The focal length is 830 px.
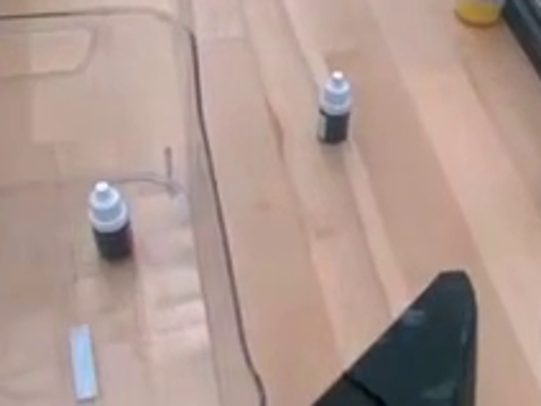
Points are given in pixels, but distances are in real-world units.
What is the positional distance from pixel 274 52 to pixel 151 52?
81 mm

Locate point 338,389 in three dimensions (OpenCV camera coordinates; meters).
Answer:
(0.006, 0.016, 0.072)

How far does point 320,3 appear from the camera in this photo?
61.2 cm

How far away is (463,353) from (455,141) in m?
0.456

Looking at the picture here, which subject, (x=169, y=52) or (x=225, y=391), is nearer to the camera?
(x=225, y=391)

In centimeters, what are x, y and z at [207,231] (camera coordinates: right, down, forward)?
(-3.2, 1.5, 47.1)

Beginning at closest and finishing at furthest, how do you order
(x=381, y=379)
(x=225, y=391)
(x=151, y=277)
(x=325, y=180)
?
(x=381, y=379) < (x=225, y=391) < (x=151, y=277) < (x=325, y=180)

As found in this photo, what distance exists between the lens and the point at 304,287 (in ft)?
1.463

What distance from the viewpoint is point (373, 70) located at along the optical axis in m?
0.563

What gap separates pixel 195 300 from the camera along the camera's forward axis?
0.442m

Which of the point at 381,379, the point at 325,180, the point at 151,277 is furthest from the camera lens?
the point at 325,180

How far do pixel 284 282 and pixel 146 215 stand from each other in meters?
0.089

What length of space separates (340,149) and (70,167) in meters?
0.158

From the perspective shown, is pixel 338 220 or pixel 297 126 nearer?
pixel 338 220

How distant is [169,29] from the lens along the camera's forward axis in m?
0.587

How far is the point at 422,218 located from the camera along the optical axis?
1.568 feet

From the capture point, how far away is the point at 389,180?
0.497 metres

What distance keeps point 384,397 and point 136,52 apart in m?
0.522

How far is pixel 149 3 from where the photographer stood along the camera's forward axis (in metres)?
0.606

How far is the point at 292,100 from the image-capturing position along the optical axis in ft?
1.780

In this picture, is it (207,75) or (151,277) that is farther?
(207,75)

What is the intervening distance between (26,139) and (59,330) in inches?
5.45

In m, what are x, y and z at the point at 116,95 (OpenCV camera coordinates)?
(-0.094, -0.068, 0.543)
